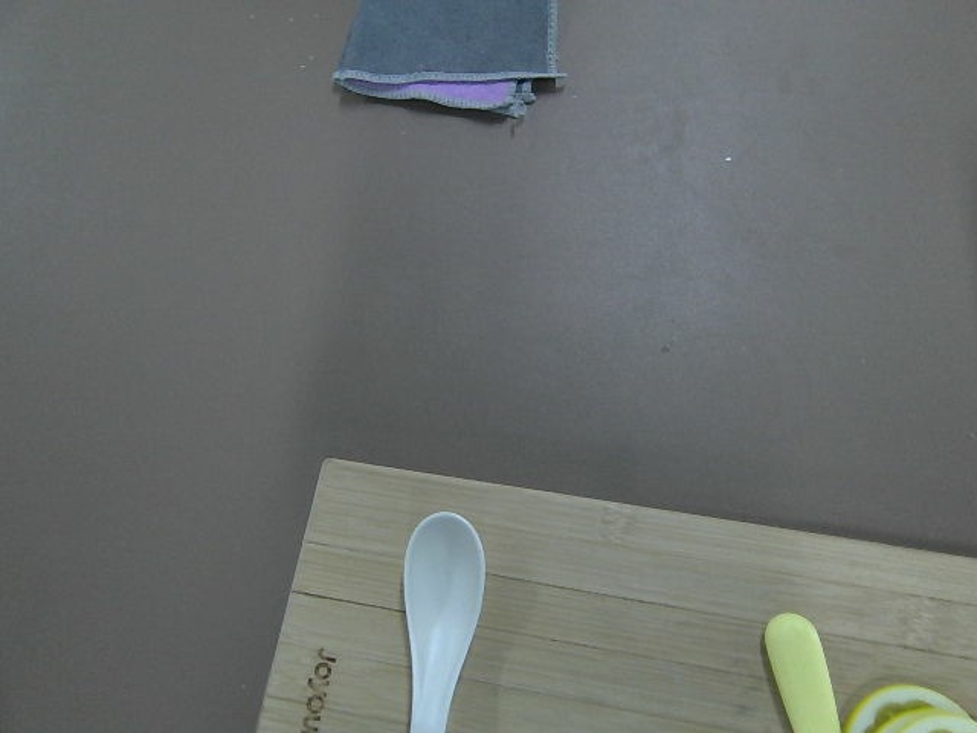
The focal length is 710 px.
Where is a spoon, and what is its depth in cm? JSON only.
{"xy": [446, 558], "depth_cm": 31.2}
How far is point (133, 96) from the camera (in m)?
0.45
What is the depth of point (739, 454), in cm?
34.8
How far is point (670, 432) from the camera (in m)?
0.35
